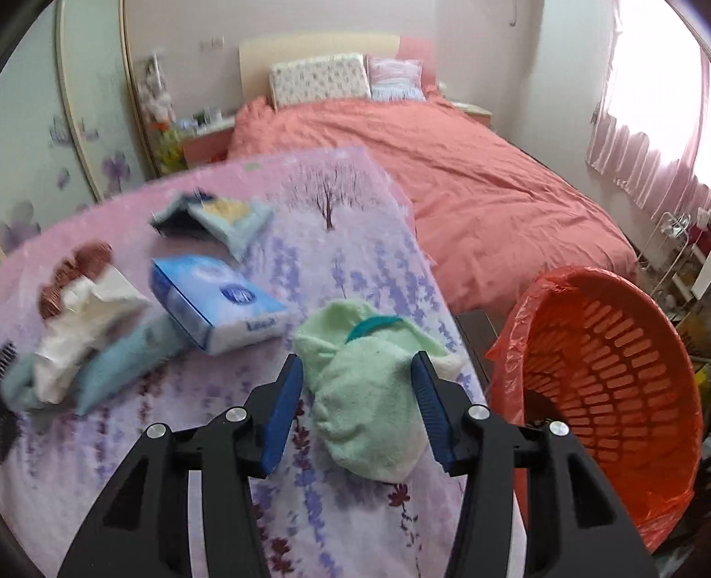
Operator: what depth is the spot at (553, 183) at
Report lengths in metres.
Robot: 0.892 m from the camera.
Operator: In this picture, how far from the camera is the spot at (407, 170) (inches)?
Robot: 34.2 in, roughly.
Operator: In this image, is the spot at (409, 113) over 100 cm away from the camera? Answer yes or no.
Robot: yes
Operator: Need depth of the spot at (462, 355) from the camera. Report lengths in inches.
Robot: Somewhere near 5.7 in.
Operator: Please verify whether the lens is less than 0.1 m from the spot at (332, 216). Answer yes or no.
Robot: no
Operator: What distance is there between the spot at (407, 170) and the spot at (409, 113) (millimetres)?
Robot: Roughly 873 mm in a straight line.
